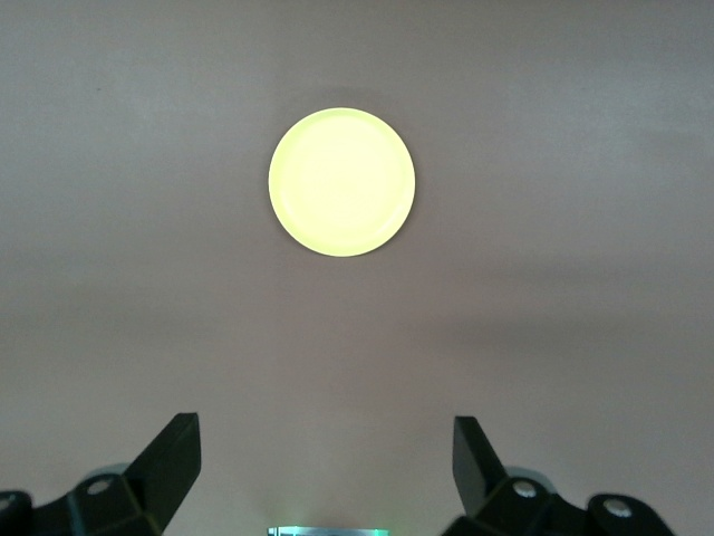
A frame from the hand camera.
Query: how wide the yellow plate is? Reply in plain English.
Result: About 0.187 metres, judging by the image.
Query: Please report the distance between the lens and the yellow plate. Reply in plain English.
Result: 0.560 metres from the camera.
